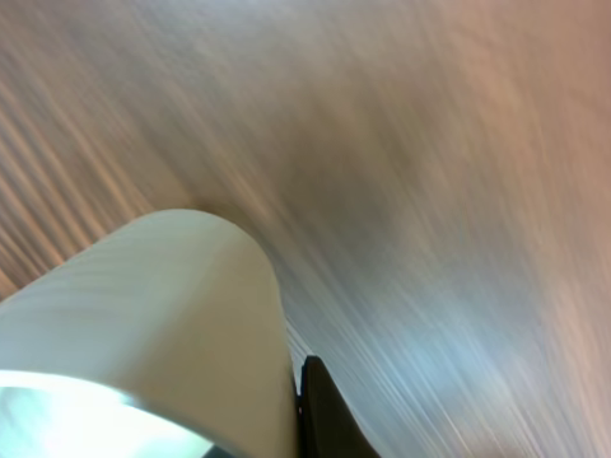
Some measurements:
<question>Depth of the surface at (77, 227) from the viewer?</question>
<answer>16.5 cm</answer>
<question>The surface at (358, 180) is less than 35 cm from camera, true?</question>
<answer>Yep</answer>
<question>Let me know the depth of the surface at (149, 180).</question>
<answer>15.8 cm</answer>
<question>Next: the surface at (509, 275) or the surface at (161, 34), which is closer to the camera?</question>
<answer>The surface at (161, 34)</answer>
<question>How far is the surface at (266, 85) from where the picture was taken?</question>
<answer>14.6 cm</answer>
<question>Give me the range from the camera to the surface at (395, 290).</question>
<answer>17.9 cm</answer>
